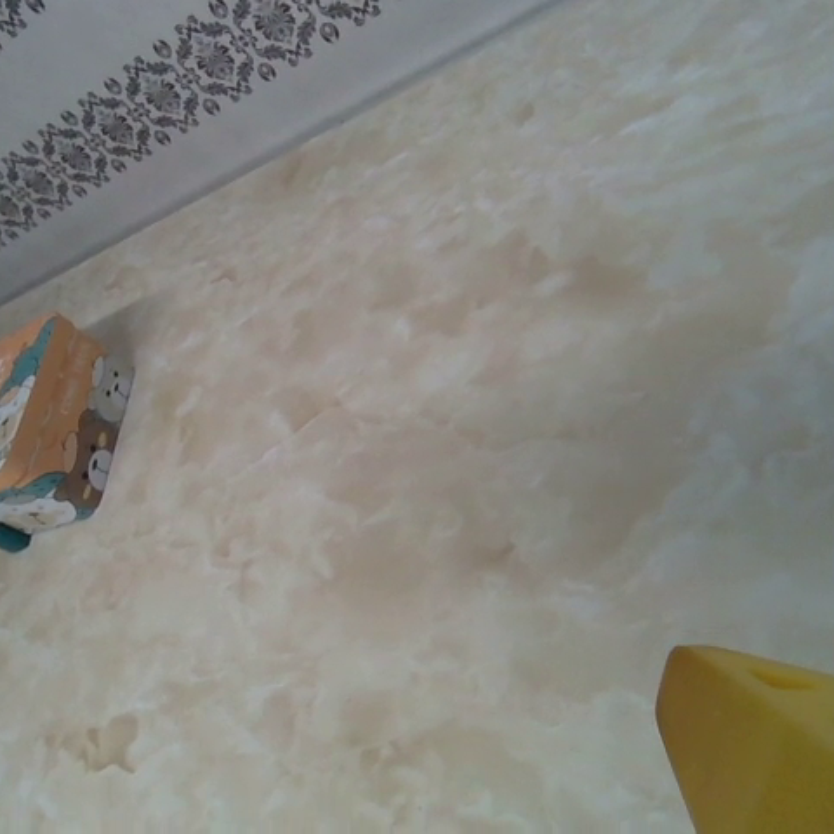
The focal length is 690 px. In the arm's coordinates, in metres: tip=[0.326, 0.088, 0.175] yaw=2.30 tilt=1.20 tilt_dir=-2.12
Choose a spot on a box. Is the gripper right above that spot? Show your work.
Box: pixel (7, 443)
Spot straight below the gripper: (649, 818)
Offset right in the picture ≈ -0.291 m
Offset up in the picture ≈ 0.212 m
Picture right, in the arm's axes = (cos(yaw), sin(yaw)) = (cos(2.30), sin(2.30)) = (-0.666, 0.746)
Picture up, in the arm's axes = (-sin(yaw), cos(yaw)) = (-0.746, -0.666)
Move = offset right × picture right + offset up × picture up = -0.291 × (-0.666, 0.746) + 0.212 × (-0.746, -0.666) = (0.036, -0.358) m
Target = tip + move = (0.326, 0.088) + (0.036, -0.358) = (0.362, -0.270) m
Distance to move = √(0.036² + (-0.358)²) = 0.360 m
Lined up (within 0.02 m)? 0.360 ≥ 0.02, so no
